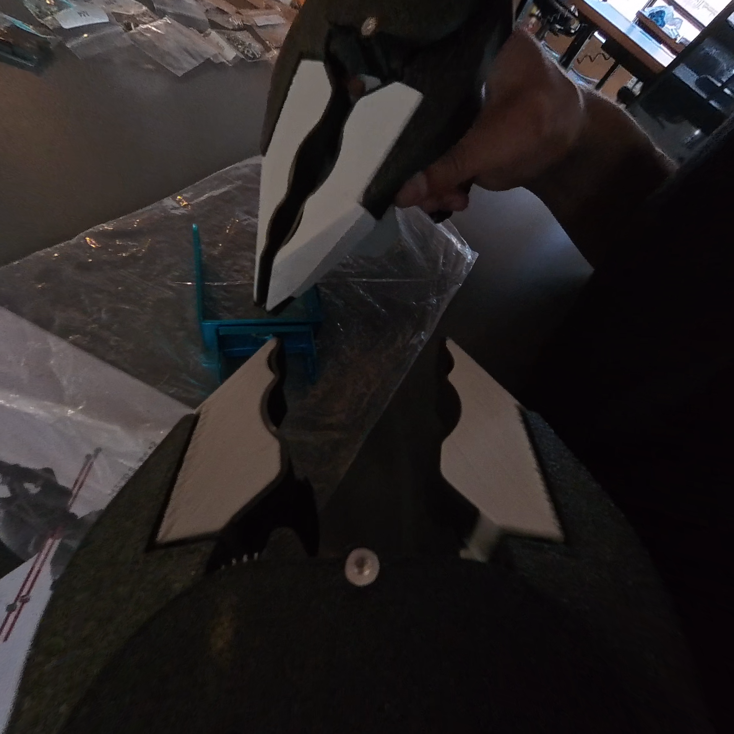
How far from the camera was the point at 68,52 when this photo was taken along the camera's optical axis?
20.1 centimetres

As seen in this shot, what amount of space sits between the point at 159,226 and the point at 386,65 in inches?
5.47

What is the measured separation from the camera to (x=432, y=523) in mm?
154

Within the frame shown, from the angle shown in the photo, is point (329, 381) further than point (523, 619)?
Yes

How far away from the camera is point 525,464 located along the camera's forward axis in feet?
0.243

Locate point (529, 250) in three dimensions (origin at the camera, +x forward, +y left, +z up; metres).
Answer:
(0.297, -0.157, 0.112)

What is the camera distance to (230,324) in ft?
0.452

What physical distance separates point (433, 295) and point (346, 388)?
10.4 cm

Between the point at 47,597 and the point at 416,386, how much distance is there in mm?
171

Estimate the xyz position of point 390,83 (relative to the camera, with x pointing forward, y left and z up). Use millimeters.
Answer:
(111, -8, 102)

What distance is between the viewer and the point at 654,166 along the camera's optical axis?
0.213 meters

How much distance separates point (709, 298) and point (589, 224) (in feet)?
0.444

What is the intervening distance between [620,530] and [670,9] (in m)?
4.584

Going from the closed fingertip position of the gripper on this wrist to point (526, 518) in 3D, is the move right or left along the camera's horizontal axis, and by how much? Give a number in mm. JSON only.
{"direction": "right", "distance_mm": 33}

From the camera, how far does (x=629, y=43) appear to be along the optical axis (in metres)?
1.529

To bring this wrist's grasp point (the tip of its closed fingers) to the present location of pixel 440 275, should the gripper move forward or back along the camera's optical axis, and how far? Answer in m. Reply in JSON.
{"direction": "forward", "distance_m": 0.084}

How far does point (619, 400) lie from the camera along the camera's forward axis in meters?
0.167

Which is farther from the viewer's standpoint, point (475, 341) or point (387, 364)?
point (475, 341)

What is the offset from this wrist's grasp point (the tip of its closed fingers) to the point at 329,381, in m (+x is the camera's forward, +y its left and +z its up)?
(0.015, 0.020, -0.022)

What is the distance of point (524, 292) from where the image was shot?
26.6 cm

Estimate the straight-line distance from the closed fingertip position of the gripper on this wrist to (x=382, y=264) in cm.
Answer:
9.0

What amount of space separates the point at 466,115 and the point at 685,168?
15.7 centimetres

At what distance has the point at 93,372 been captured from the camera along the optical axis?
0.131 meters

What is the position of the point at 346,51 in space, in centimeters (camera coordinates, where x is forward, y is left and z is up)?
(12.2, 0.8, 12.5)

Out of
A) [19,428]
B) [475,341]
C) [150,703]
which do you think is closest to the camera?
[150,703]

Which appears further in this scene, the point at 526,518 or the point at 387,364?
the point at 387,364

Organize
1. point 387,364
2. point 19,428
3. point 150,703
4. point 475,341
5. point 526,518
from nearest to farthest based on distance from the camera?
point 150,703 → point 526,518 → point 19,428 → point 387,364 → point 475,341
